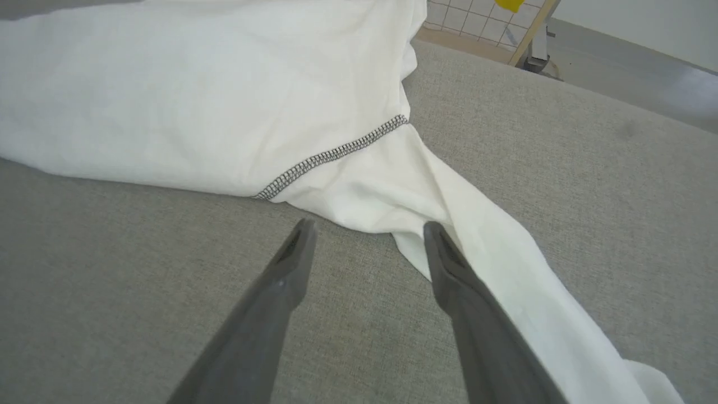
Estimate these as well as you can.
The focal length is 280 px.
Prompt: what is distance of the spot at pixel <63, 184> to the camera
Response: It's 0.179 meters away.

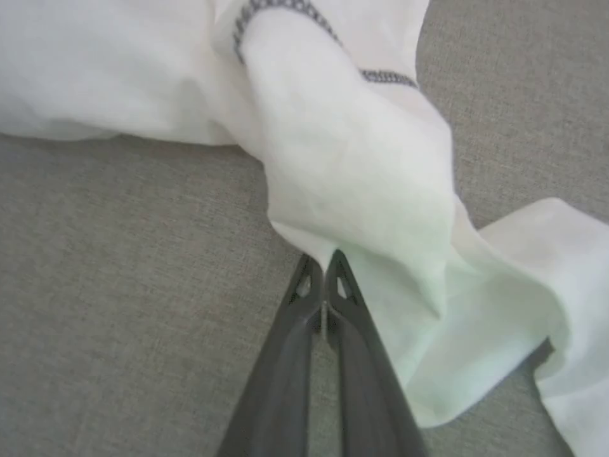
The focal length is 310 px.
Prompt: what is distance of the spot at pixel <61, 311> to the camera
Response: It's 0.115 meters away.

